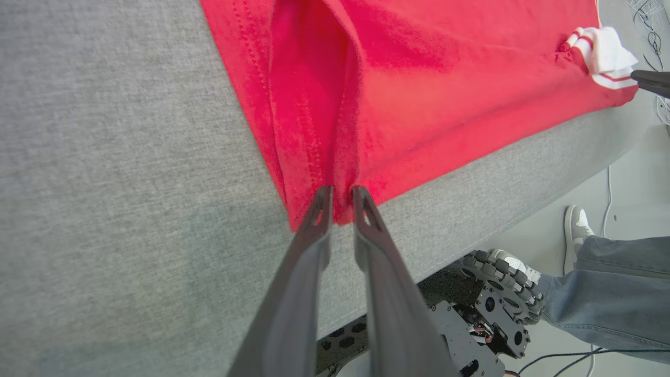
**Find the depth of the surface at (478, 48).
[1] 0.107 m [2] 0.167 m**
2

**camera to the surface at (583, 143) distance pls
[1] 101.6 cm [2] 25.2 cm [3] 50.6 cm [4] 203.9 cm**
2

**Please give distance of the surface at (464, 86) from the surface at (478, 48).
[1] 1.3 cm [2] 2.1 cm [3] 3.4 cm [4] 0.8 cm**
3

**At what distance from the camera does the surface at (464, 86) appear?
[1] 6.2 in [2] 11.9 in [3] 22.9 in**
1

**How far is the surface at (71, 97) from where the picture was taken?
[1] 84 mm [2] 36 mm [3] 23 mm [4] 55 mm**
1

